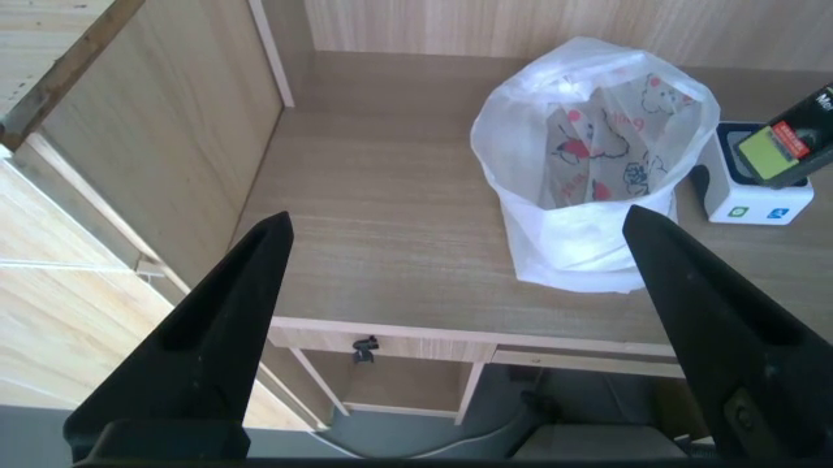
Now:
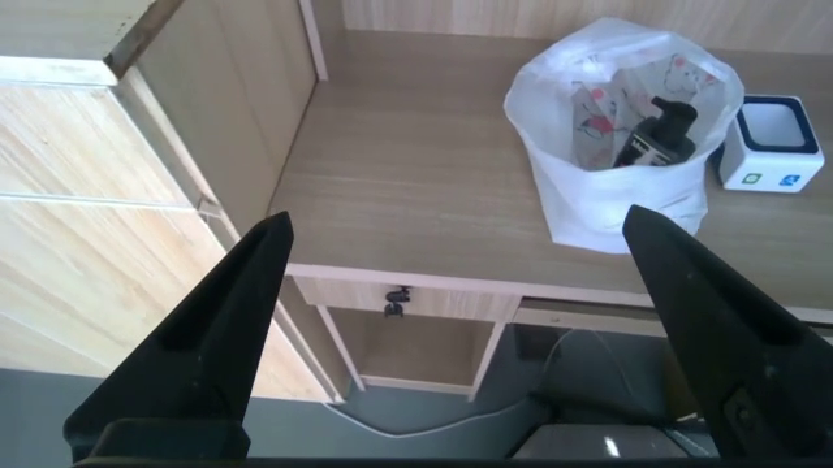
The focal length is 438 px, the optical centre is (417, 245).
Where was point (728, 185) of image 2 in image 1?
[713, 218]
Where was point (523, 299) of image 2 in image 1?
[499, 346]
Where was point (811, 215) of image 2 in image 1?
[800, 248]
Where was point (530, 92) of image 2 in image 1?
[500, 118]
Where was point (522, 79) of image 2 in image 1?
[492, 104]
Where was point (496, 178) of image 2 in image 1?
[469, 213]
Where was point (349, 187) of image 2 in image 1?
[313, 227]
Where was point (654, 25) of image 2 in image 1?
[633, 42]
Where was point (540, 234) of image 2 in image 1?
[515, 276]
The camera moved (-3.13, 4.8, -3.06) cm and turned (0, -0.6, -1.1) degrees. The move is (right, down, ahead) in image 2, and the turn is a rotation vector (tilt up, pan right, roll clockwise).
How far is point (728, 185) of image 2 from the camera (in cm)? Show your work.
In image 1: (713, 218)
Lens distortion: small
With the camera's turn undone = (713, 218) rotated by (0, 0.6, 1.1) degrees = (720, 224)
Shift in y = 224 − 185 = 39 px
Pixels from centre = 224 − 245 = -21 px
Depth = (focal length × move down − pixels from centre × move ahead) / shift = (438 × 4.8 − (-21) × (-3.06)) / 39 = (2102.4 − 64.26) / 39 = 2038.14 / 39 = 52.3 cm
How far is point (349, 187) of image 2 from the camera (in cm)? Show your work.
In image 1: (313, 227)
Lens distortion: small
With the camera's turn undone = (313, 227) rotated by (0, 0.6, 1.1) degrees = (318, 225)
Shift in y = 225 − 187 = 38 px
Pixels from centre = 225 − 245 = -20 px
Depth = (focal length × move down − pixels from centre × move ahead) / shift = (438 × 4.8 − (-20) × (-3.06)) / 38 = (2102.4 − 61.2) / 38 = 2041.2 / 38 = 53.7 cm
